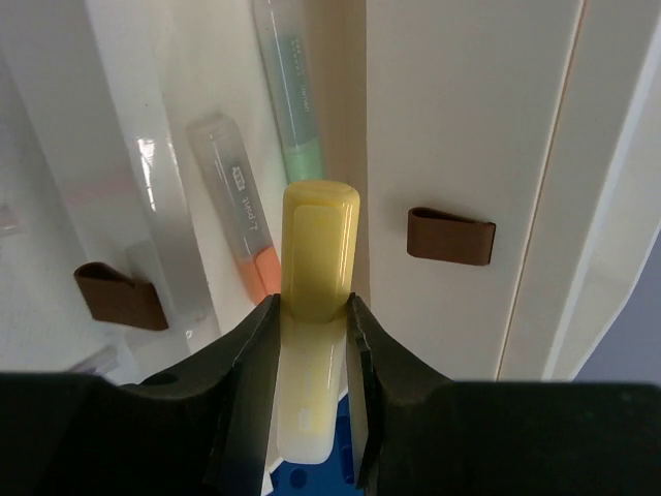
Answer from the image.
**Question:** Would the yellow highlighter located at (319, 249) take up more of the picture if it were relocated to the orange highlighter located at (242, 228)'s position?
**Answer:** no

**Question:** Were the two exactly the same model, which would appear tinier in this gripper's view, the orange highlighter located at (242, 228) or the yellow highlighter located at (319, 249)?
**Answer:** the orange highlighter

